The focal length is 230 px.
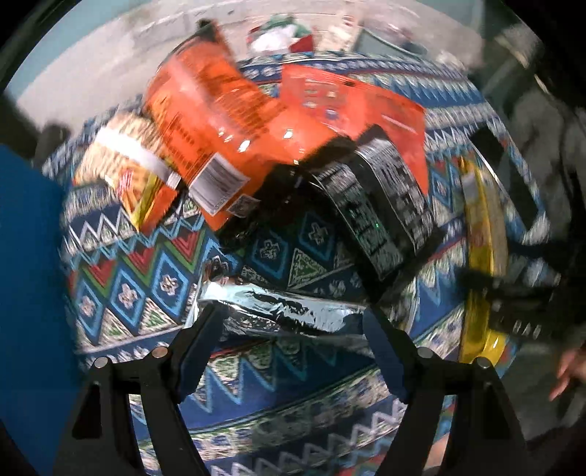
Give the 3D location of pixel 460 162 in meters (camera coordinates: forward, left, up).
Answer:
(0.187, -0.191, 0.096)

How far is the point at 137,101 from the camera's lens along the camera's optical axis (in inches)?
5.62

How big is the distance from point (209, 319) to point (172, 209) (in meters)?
0.092

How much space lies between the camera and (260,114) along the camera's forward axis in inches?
3.68

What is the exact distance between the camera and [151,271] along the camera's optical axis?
0.426ft

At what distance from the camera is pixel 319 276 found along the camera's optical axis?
150mm

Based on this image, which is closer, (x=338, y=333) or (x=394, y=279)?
(x=338, y=333)

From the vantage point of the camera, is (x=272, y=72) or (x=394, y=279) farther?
(x=272, y=72)

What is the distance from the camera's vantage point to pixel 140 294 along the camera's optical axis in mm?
123

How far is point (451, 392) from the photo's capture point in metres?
0.052

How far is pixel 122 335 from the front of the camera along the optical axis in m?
0.111

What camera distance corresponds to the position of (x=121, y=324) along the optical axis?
113 millimetres

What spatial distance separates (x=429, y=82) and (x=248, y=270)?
0.323 m

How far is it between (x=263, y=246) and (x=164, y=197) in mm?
75

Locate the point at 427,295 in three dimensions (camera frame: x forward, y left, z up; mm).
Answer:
(152, -108, -39)

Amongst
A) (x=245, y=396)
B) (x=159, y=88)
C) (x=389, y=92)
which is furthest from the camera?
(x=389, y=92)

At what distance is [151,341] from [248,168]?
0.123 m
